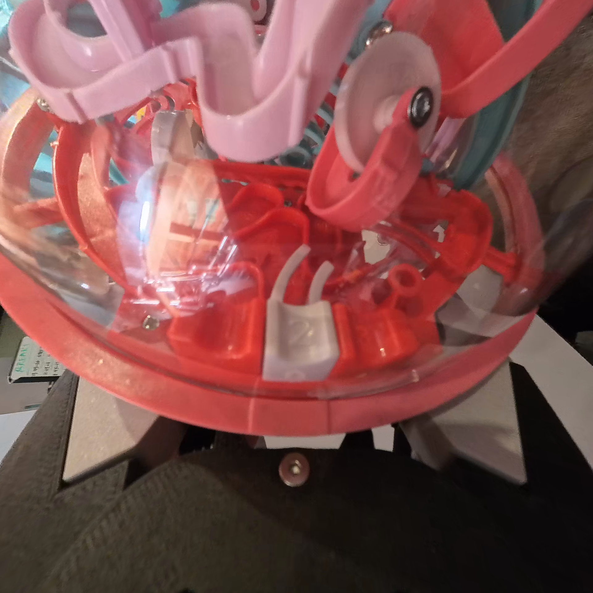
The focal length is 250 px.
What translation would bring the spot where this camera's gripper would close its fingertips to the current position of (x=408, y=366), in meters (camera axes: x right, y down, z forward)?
(0.025, 0.031, -0.096)

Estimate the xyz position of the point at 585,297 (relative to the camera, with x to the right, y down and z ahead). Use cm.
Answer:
(45.3, 0.2, 39.1)

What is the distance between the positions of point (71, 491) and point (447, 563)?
0.069 metres

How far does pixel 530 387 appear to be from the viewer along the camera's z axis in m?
0.069

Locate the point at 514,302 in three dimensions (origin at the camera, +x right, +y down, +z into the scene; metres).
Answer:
(0.056, 0.002, 0.063)

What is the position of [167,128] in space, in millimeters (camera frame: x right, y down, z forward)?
(-29, -38, 56)

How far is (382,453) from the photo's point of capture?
0.052 metres

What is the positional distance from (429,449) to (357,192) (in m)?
0.064

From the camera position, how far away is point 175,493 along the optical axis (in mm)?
46

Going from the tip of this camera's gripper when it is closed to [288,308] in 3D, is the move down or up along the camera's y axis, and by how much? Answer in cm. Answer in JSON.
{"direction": "down", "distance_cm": 1.8}

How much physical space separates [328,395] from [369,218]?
4.2 centimetres

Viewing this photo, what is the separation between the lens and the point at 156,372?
0.052 meters

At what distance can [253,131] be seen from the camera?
51 mm

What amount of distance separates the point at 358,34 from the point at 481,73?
0.032 m

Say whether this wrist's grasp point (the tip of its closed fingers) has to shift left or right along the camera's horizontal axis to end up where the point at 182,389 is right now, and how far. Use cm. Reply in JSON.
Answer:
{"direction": "left", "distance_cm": 2.4}

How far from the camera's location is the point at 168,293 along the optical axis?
55 millimetres

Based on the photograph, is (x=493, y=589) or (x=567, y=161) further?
(x=567, y=161)

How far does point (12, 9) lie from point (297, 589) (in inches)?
4.57

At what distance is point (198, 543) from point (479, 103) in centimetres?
10.8

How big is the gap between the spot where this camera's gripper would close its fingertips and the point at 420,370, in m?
0.104

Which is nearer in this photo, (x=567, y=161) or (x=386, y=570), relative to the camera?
(x=386, y=570)

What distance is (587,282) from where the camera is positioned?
373mm

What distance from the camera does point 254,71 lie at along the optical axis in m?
0.050

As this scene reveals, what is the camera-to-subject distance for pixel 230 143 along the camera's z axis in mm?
53
